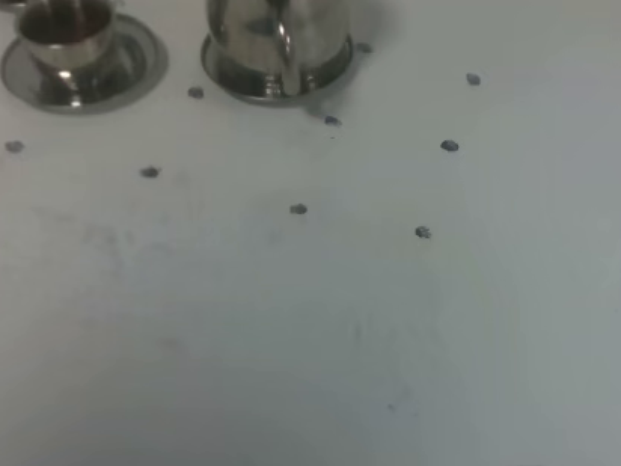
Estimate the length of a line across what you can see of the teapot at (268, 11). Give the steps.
Actual size ≈ 8.5 cm
Opposite edges: (206, 12), (348, 10)
Size in the image = √((348 − 206)² + (12 − 10)²) = 142 px
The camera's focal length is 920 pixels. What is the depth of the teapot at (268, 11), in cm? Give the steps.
Distance from the camera = focal length × actual size / size in the image = 920 × 8.5 / 142 = 55.1 cm
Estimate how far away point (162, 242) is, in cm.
48.3
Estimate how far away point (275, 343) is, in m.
0.444
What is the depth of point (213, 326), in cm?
45.0
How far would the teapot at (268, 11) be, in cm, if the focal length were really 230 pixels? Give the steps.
Distance from the camera = focal length × actual size / size in the image = 230 × 8.5 / 142 = 13.8 cm
